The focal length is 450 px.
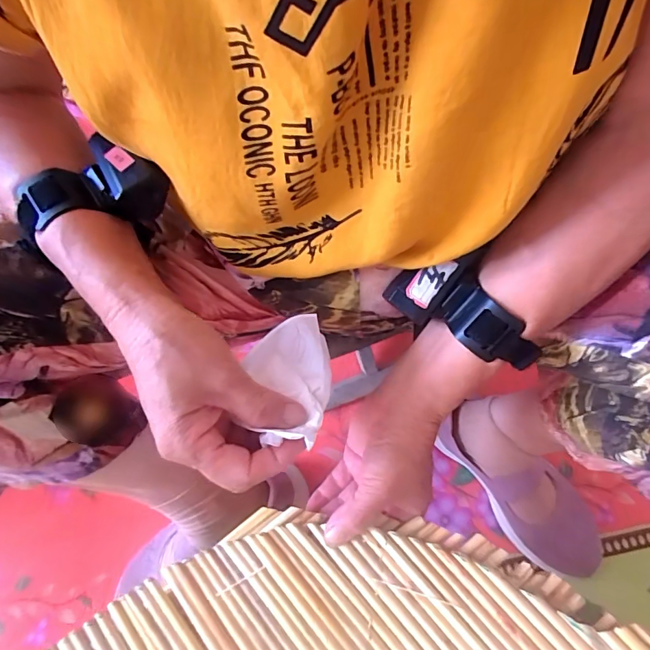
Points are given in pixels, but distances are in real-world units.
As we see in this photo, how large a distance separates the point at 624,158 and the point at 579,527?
0.438m

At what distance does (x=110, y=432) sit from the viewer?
14.63 inches

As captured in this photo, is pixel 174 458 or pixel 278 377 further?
pixel 278 377

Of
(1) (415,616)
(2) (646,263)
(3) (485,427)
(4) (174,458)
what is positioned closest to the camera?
(4) (174,458)

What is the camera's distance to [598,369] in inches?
12.32

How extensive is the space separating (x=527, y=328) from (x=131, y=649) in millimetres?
355

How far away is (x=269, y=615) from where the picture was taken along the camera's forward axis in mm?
321

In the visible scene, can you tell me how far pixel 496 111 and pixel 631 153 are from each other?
0.357ft

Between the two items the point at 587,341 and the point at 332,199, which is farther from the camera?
the point at 587,341

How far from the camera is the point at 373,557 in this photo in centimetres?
33.4

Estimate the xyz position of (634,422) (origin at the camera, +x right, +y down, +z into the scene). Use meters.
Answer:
(0.218, 0.069, 0.314)

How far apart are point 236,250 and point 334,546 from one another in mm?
232

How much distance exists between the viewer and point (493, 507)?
21.61 inches

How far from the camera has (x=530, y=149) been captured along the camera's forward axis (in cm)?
20.6

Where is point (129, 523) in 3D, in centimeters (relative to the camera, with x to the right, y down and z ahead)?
(-25.3, 25.7, 57.8)

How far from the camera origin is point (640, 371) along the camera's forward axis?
0.931 ft

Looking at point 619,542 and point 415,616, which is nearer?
point 415,616

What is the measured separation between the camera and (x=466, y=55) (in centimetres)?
16.8

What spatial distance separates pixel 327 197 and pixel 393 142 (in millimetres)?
63

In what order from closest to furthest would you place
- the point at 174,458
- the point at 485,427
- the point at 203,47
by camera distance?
the point at 203,47 → the point at 174,458 → the point at 485,427

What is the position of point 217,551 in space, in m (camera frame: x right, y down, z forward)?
(-0.083, 0.175, 0.344)

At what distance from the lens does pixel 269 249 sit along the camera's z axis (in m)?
0.311

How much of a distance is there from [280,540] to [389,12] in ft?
1.121
